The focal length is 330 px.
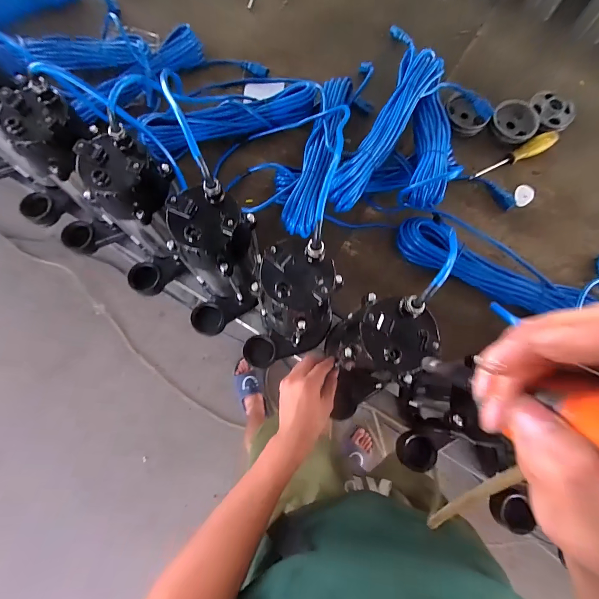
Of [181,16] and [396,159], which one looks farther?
[181,16]

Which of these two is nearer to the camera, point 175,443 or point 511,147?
point 511,147

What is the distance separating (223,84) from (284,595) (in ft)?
2.757

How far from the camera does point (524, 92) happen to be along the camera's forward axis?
0.728 m

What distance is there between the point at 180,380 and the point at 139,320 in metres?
0.308

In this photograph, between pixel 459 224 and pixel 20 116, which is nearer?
pixel 20 116

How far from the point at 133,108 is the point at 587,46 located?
1.070 meters

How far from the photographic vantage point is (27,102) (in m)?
0.425

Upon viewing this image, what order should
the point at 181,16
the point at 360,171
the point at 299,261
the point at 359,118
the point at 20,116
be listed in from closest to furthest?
the point at 299,261 → the point at 20,116 → the point at 360,171 → the point at 359,118 → the point at 181,16

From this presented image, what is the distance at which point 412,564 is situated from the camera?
32.2 cm

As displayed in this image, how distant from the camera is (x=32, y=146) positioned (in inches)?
16.86

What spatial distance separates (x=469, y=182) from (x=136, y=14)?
117.3cm

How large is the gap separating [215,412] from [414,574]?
124.0cm

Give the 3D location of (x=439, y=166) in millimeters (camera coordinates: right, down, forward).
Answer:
(234, -223, 559)

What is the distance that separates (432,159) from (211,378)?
121.2 cm

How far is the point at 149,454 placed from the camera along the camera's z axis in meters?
1.321

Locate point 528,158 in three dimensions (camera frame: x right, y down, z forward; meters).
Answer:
(0.456, -0.281, 0.667)

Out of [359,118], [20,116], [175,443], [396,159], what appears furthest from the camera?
[175,443]

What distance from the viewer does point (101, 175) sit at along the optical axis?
39.7 centimetres

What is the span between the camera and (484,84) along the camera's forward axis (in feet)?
2.431

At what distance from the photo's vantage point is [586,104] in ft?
2.361

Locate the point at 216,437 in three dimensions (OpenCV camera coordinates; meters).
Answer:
(-0.353, 0.585, 1.422)

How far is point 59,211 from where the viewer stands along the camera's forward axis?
63.3 cm
